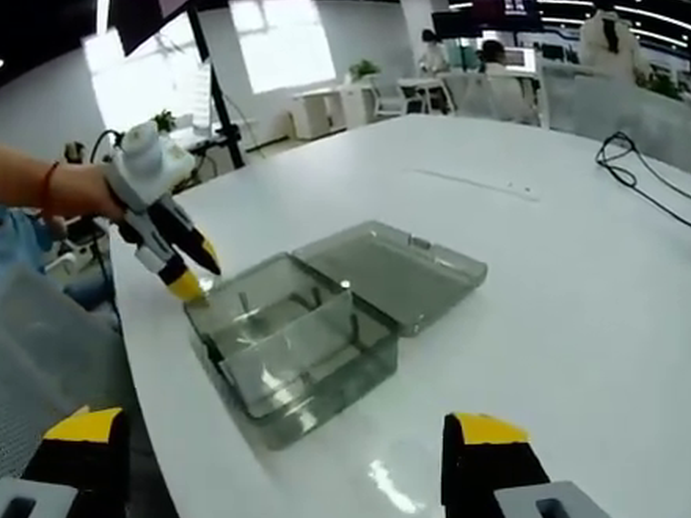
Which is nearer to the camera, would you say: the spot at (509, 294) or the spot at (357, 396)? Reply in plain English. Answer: Depth-wise, of the spot at (509, 294) and the spot at (357, 396), the nearer is the spot at (357, 396).
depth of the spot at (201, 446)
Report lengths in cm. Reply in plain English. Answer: Relative to the camera, the spot at (201, 446) sits at a depth of 19.5cm.
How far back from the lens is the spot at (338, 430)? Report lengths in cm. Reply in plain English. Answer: The camera sees the spot at (338, 430) at a depth of 20.3cm.
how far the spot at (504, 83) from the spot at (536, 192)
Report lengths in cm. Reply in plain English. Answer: The spot at (504, 83) and the spot at (536, 192) are 179.2cm apart.
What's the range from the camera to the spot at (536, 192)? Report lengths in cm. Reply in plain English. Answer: The spot at (536, 192) sits 47.8cm from the camera.
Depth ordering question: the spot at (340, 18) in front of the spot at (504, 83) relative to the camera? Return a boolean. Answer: False
